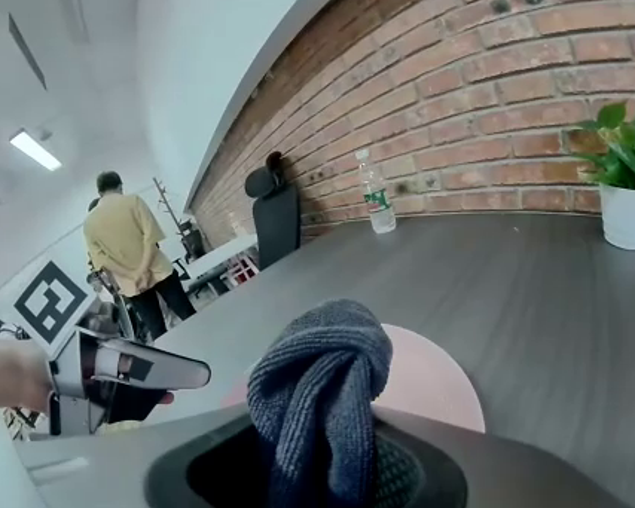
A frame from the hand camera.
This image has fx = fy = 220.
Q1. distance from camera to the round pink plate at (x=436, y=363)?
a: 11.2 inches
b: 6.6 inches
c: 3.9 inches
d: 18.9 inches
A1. b

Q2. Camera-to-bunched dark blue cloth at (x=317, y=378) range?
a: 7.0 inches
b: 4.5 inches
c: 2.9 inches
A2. c

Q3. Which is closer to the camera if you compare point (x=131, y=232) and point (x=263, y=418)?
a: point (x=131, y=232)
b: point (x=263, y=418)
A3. b

